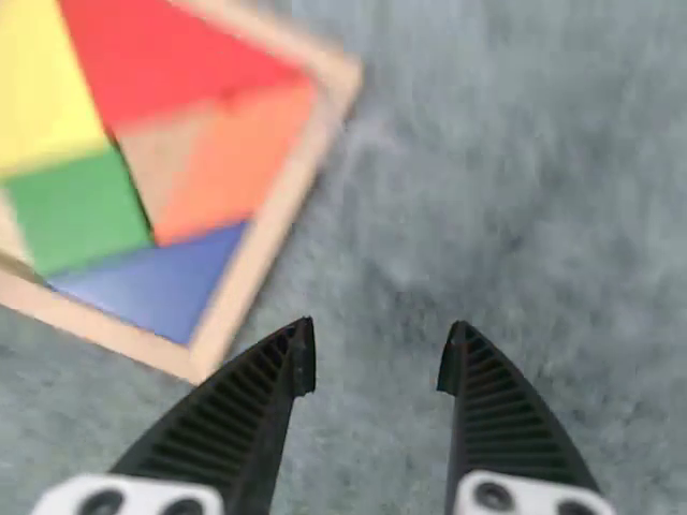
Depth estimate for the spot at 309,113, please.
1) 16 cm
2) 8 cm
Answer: 1
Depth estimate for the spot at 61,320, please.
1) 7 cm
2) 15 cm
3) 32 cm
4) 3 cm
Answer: 2
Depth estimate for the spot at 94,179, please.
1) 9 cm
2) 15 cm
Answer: 2
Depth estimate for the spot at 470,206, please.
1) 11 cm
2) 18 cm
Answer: 2
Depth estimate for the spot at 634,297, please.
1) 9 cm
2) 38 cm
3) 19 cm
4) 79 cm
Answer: 3
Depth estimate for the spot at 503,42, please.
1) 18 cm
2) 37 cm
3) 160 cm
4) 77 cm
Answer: 1
